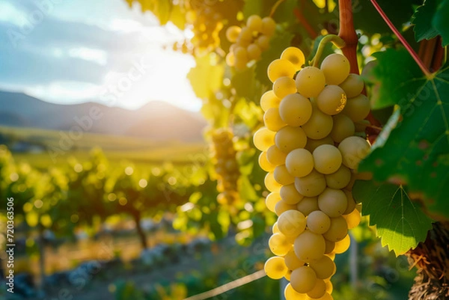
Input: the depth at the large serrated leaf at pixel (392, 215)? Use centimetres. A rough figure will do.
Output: 40
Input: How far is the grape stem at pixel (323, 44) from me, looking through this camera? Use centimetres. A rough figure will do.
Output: 37
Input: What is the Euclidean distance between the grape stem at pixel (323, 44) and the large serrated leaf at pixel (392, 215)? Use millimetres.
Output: 111
